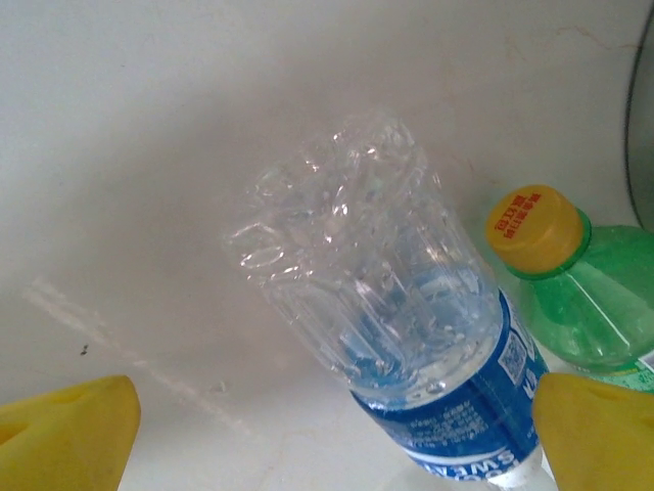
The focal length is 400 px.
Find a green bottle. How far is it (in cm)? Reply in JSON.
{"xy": [587, 275], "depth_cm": 14.5}
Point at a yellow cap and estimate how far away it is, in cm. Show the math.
Pixel: (534, 227)
Edges: (505, 196), (564, 262)
Span in pixels = √((564 − 505)² + (262 − 196)²) = 89 px
Real span ≈ 3.2 cm
Depth = focal length × real span / span in pixels = 400 × 3.2 / 89 = 14.4 cm
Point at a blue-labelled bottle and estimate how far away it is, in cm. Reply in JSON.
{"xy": [351, 240], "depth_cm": 15.2}
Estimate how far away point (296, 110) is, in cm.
13.7
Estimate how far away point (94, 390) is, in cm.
8.2
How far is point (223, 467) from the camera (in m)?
0.168
